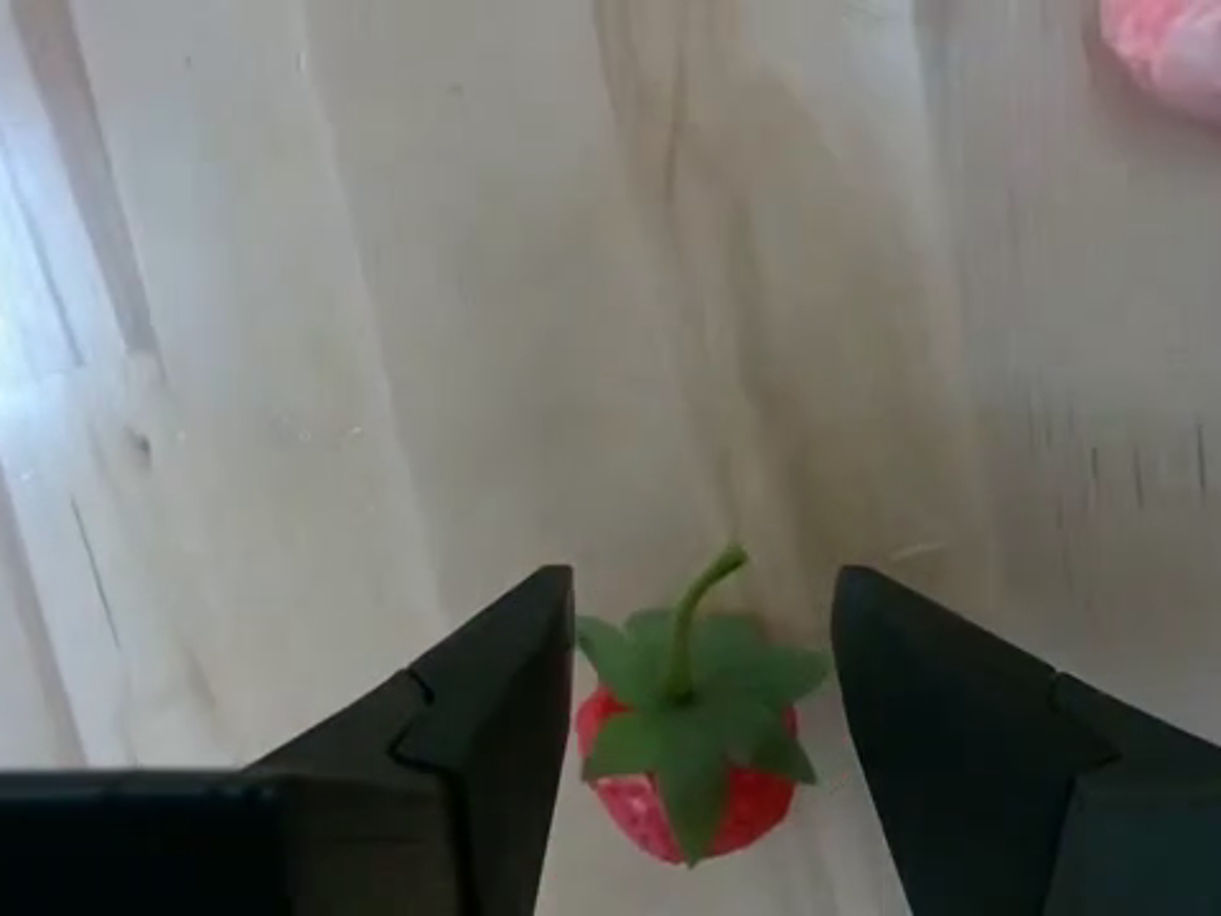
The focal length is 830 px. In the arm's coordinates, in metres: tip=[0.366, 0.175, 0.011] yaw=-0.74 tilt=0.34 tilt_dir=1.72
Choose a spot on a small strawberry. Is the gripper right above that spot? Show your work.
Small strawberry: pixel (698, 764)
Where the gripper would land: (745, 569)
Gap right in the picture: about -0.004 m
Gap up in the picture: about -0.024 m
Picture right, in the arm's axes = (cos(yaw), sin(yaw)) = (cos(-0.74), sin(-0.74)) = (0.738, -0.674)
Picture up, in the arm's axes = (-sin(yaw), cos(yaw)) = (0.674, 0.738)
Move = gap right * picture right + gap up * picture up = -0.004 * (0.738, -0.674) + (-0.024) * (0.674, 0.738) = (-0.019, -0.015) m
Goal = tip + move = (0.366, 0.175) + (-0.019, -0.015) = (0.347, 0.160) m
Distance to move = sqrt((-0.019)^2 + (-0.015)^2) = 0.024 m
Lined up (within 0.02 m)? 0.024 >= 0.02, so no
